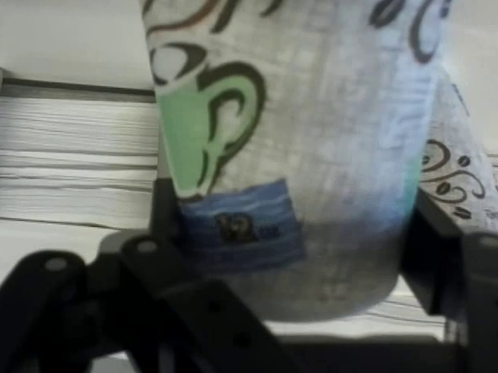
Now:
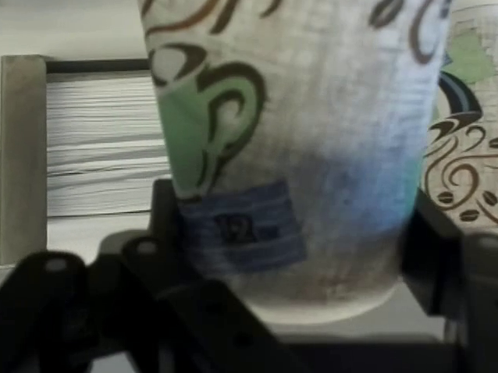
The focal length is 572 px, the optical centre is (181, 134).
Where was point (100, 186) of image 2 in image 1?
[34, 192]
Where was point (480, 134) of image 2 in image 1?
hidden
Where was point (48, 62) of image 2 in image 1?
[4, 76]
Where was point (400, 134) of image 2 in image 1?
moved
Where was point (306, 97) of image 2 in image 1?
moved
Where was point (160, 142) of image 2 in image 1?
[101, 159]
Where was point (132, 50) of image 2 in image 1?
[86, 72]
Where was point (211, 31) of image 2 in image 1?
moved
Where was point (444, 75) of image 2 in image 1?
hidden
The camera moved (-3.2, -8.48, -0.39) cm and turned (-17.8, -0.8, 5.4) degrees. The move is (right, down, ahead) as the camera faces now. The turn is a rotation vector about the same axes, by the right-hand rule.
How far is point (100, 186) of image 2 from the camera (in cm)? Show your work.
In image 1: (34, 192)
Lens distortion: small
With the camera's turn undone = (34, 192) rotated by (17.8, 0.8, -5.4) degrees = (38, 26)
Parallax in y = 26 - 186 = -160 px
Pixels from centre = 26 - 134 = -108 px
Depth = (focal length * move down - pixels from centre * move ahead) / parallax = (572 * (-8.48) - (-108) * (-0.39)) / (-160) = (-4850.56 - 42.12) / (-160) = -4892.68 / (-160) = 30.6 cm
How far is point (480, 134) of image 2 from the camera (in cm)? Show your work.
In image 1: hidden, so can't triangulate
Estimated depth ~ 26.5 cm
